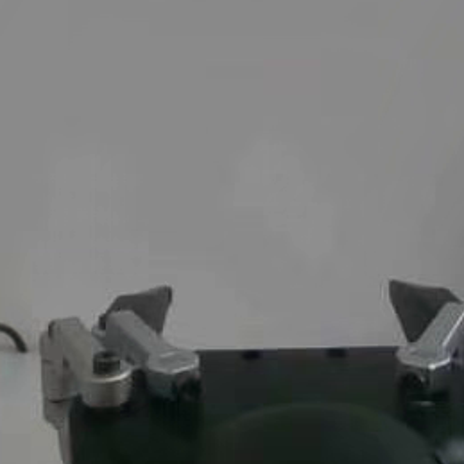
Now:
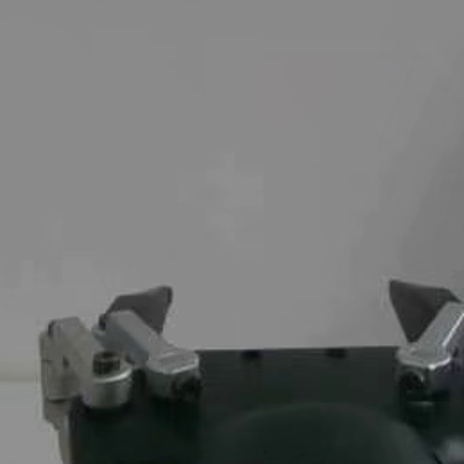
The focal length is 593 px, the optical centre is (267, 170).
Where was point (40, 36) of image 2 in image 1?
[121, 33]
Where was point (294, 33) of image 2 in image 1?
[361, 27]
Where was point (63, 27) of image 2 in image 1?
[142, 25]
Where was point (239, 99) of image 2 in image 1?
[307, 92]
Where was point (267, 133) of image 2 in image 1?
[334, 125]
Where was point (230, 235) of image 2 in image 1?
[297, 223]
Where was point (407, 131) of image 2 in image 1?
out of view
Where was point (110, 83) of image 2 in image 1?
[185, 77]
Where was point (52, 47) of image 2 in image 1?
[132, 43]
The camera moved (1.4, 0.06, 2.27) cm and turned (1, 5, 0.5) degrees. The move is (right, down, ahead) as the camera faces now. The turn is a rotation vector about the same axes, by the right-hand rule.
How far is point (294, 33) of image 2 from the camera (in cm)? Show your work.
Match in image 1: (361, 27)
Lens distortion: small
Corrected for the turn = (361, 27) rotated by (-1, -5, -0.5) degrees = (307, 39)
Disparity in x = 307 - 294 = 13 px
Pixels from centre = 307 - 267 = 40 px
Depth = (focal length · move right - pixels from centre · move ahead) / disparity = (593 · 1.4 - 40 · 2.27) / 13 = (830.2 - 90.8) / 13 = 739.4 / 13 = 56.9 cm
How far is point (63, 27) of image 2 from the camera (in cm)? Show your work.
Match in image 1: (142, 25)
Lens distortion: small
Corrected for the turn = (142, 25) rotated by (-1, -5, -0.5) degrees = (86, 34)
Disparity in x = 86 - 63 = 23 px
Pixels from centre = 86 - 267 = -181 px
Depth = (focal length · move right - pixels from centre · move ahead) / disparity = (593 · 1.4 - (-181) · 2.27) / 23 = (830.2 - (-410.87)) / 23 = 1241.07 / 23 = 54.0 cm
